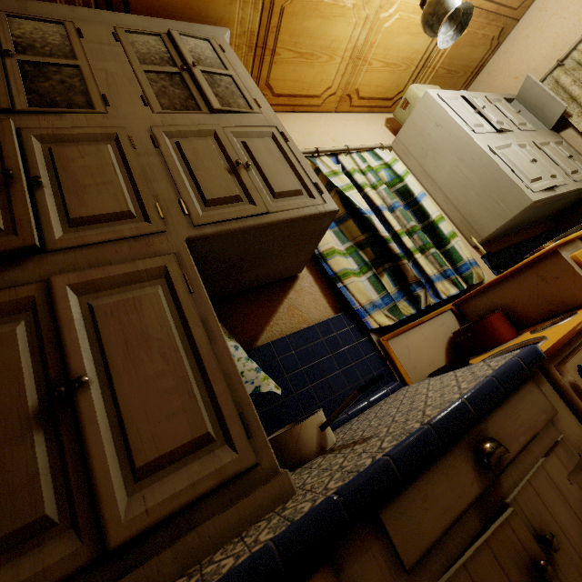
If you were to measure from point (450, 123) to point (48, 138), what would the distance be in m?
2.33

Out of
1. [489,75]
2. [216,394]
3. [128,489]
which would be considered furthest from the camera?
[489,75]

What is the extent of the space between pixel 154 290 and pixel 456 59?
11.1 feet

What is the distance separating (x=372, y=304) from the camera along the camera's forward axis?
1.53 metres

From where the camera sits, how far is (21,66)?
3.37ft

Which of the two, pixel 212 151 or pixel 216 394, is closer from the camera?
pixel 216 394

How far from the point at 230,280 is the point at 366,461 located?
867 millimetres

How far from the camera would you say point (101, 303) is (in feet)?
2.32

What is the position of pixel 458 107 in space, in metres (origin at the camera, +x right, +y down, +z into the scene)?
(1.22, -1.33, 2.12)

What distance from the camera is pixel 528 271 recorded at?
1.37m

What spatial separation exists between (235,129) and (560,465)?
1.50 metres

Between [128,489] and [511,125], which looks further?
[511,125]

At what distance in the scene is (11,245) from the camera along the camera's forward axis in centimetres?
69

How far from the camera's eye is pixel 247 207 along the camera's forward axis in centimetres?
101

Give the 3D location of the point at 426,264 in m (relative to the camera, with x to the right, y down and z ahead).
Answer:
(0.85, -0.17, 1.81)

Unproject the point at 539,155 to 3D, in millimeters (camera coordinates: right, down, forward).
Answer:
(1830, -993, 2141)

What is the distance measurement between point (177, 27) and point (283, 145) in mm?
882

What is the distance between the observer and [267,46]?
1833mm

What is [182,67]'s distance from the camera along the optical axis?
1.28 m

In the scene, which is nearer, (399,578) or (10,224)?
(399,578)

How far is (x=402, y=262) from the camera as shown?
1676 mm

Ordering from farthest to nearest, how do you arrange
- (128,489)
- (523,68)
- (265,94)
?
(523,68)
(265,94)
(128,489)

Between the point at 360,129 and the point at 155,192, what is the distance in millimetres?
2187
